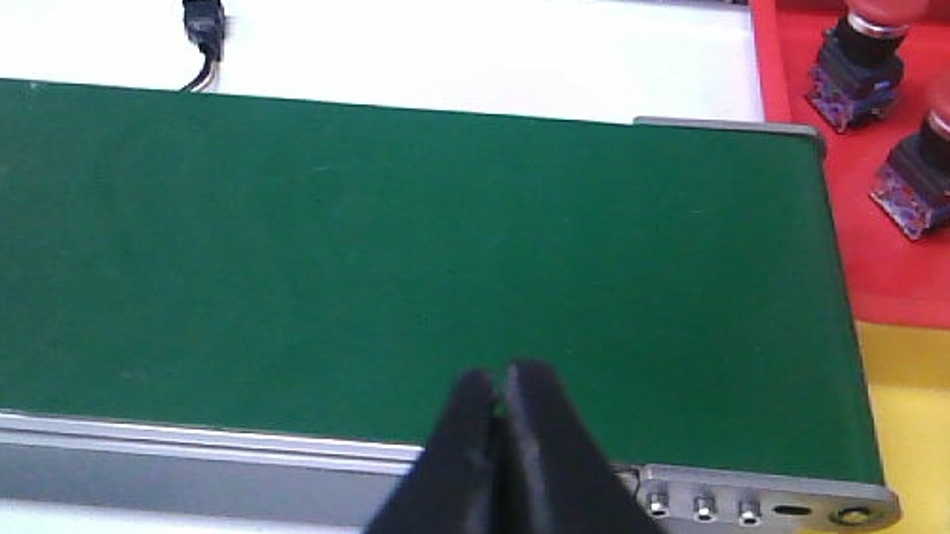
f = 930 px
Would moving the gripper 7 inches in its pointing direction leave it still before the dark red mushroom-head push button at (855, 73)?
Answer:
yes
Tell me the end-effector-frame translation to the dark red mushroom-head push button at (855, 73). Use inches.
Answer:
right 6.6 inches / down 1.5 inches / forward 13.7 inches
